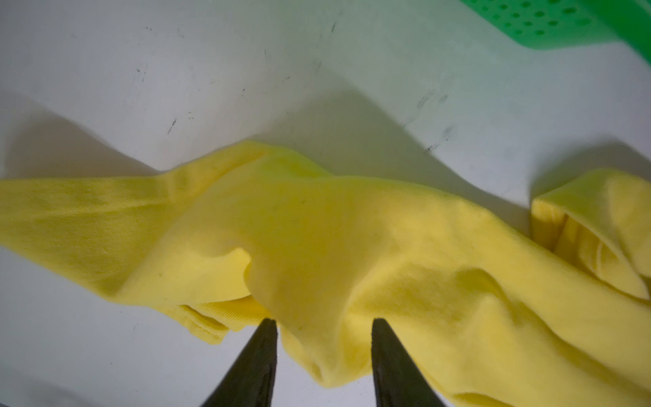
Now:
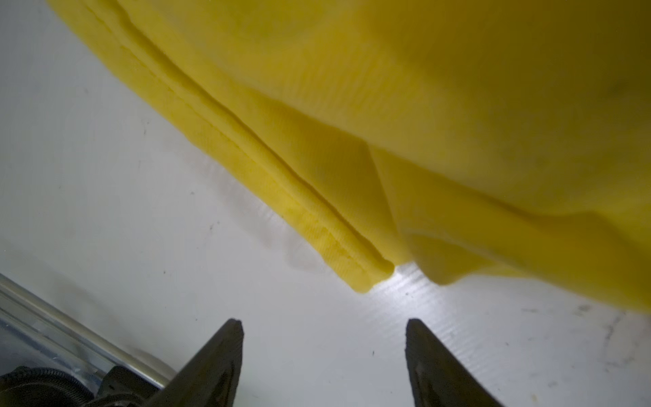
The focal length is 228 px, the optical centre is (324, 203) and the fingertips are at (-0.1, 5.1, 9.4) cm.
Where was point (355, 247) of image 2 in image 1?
[202, 322]
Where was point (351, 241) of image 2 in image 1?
[199, 320]
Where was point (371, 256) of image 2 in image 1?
[211, 325]
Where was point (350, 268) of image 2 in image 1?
[202, 332]
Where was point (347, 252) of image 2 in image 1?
[198, 325]
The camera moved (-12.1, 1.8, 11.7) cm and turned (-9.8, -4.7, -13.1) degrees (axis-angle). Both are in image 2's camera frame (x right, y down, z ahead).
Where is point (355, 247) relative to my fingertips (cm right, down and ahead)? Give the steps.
In image 1: (202, 322)
Lens distortion: small
With the camera's turn undone = (202, 322) rotated by (9.8, 4.7, 13.1) degrees = (214, 248)
Parallax in x = 214 - 355 = -141 px
Pixels from centre = 214 - 324 = -110 px
Depth = (focal length × move right - pixels from centre × move ahead) / parallax = (228 × (-12.1) - (-110) × 11.7) / (-141) = (-2758.8 - (-1287)) / (-141) = -1471.8 / (-141) = 10.4 cm
Right of the camera = (x - centre x) × depth / focal length = (355 - 324) × 10.4 / 228 = 1.4 cm
Down from the camera = (y - centre y) × depth / focal length = (247 - 203) × 10.4 / 228 = 2.0 cm
Offset = (right, down, depth) - fingertips = (1.4, 2.0, 10.4) - (-0.1, 5.1, 9.4) = (1.5, -3.1, 1.0) cm
Would the fingertips close on that exact spot? no
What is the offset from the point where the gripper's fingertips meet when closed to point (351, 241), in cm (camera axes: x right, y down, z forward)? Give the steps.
In image 1: (199, 320)
Lens distortion: small
With the camera's turn undone = (199, 320) rotated by (9.8, 4.7, 13.1) degrees = (212, 245)
Parallax in x = 212 - 351 = -139 px
Pixels from centre = 212 - 324 = -112 px
Depth = (focal length × move right - pixels from centre × move ahead) / parallax = (228 × (-12.1) - (-112) × 11.7) / (-139) = (-2758.8 - (-1310.4)) / (-139) = -1448.4 / (-139) = 10.4 cm
Right of the camera = (x - centre x) × depth / focal length = (351 - 324) × 10.4 / 228 = 1.2 cm
Down from the camera = (y - centre y) × depth / focal length = (241 - 203) × 10.4 / 228 = 1.7 cm
Offset = (right, down, depth) - fingertips = (1.2, 1.7, 10.4) - (-0.1, 5.1, 9.4) = (1.3, -3.4, 1.0) cm
Would the fingertips close on that exact spot? no
